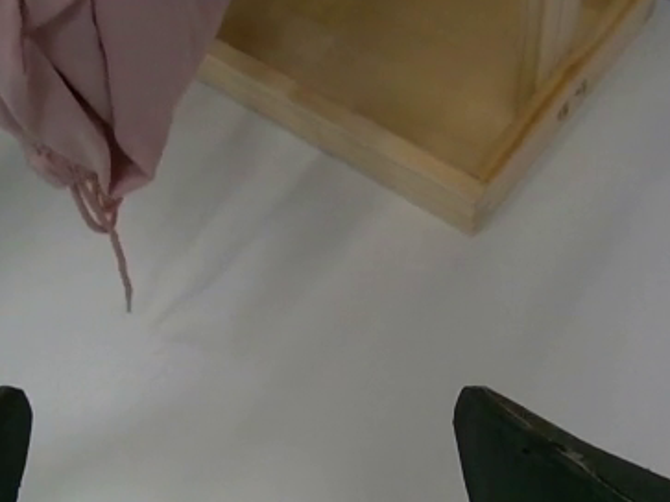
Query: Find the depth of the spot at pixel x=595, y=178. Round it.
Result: 0.55 m
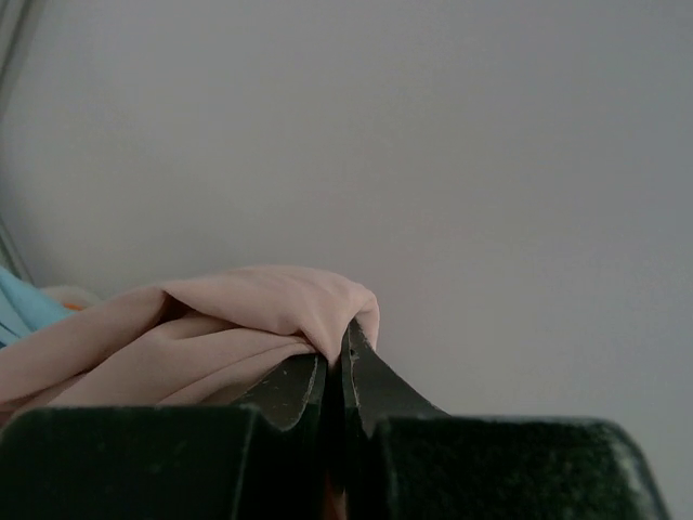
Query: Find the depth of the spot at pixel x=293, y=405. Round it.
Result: 0.07 m
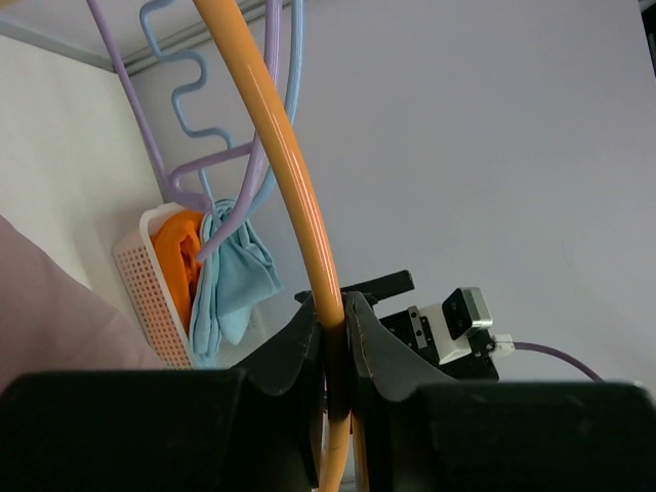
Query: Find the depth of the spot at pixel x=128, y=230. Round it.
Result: 0.72 m
